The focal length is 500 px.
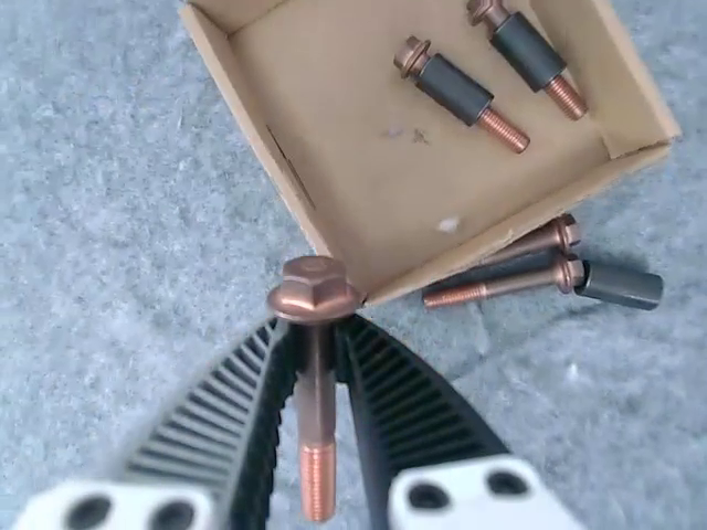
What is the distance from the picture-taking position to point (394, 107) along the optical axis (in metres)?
0.248

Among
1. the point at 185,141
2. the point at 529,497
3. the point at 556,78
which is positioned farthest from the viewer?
the point at 185,141

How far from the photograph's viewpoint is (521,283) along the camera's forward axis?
0.782 feet

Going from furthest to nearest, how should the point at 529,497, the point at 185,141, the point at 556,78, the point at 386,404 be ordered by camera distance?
the point at 185,141
the point at 556,78
the point at 386,404
the point at 529,497

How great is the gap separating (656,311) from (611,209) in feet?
0.178

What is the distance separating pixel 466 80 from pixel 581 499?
0.210 metres

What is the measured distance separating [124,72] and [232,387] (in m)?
0.225

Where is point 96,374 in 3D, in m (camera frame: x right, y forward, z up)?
(-0.135, 0.265, -0.058)

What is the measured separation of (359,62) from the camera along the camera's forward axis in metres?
0.249

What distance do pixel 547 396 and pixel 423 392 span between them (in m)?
0.174

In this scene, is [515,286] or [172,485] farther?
[515,286]

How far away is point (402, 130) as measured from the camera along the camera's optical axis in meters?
0.248

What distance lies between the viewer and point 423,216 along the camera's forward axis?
0.248 meters

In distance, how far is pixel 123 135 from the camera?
262mm

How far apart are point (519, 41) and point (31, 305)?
280 mm

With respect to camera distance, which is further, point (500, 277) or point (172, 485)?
point (500, 277)

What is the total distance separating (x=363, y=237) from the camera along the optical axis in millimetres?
250

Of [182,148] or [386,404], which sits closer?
[386,404]

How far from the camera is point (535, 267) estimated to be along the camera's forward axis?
0.796 feet

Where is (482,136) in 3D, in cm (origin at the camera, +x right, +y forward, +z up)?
(6.4, 24.6, 6.4)

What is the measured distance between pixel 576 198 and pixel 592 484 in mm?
142

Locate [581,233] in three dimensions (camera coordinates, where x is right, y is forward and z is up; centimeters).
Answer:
(11.2, 24.5, 1.6)

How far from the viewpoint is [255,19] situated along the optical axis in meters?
0.251
